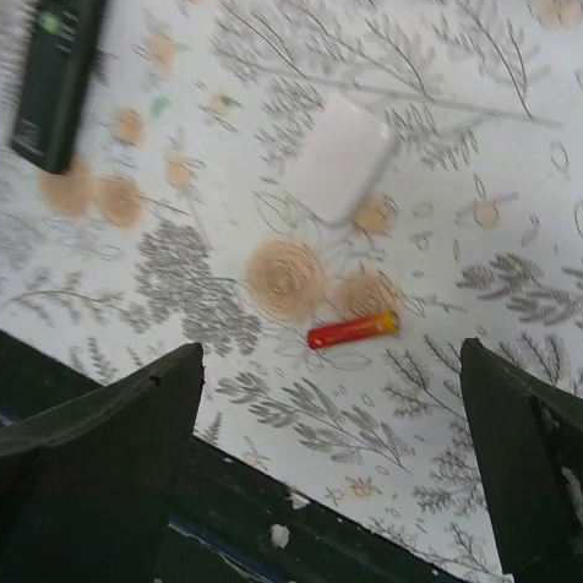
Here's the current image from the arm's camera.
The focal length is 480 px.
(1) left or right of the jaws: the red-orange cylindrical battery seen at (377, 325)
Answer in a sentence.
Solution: Relative to my fingers, the red-orange cylindrical battery seen at (377, 325) is on my right.
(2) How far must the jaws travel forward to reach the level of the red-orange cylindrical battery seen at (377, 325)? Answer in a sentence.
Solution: The forward distance from the fingertips along the approach axis to the red-orange cylindrical battery seen at (377, 325) is 44 mm.
